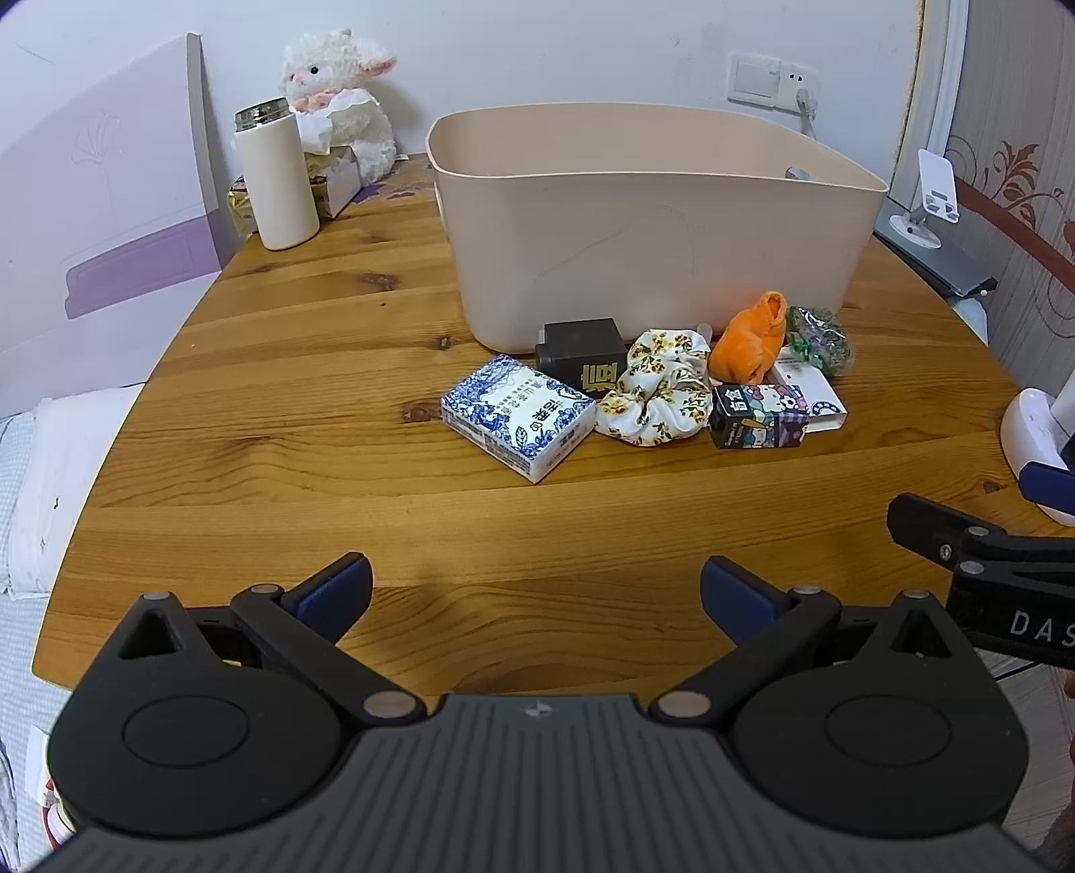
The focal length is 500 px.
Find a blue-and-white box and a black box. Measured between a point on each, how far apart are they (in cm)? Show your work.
Blue-and-white box: at (518, 427), depth ≈ 23.1 cm
Black box: at (582, 356), depth ≈ 25.2 cm
Offset in the image plane ≈ 4.8 cm
Depth offset = 25.2 - 23.1 = 2.1 cm
Distance = sqrt(offset in the image plane^2 + depth offset^2) = sqrt(4.8^2 + 2.1^2) = 5.2 cm
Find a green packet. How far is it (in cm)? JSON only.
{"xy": [820, 340], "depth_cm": 26.9}
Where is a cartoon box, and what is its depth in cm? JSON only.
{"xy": [760, 417], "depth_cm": 23.3}
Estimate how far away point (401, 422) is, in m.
0.266
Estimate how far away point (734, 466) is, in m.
0.241
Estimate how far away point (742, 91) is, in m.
0.595
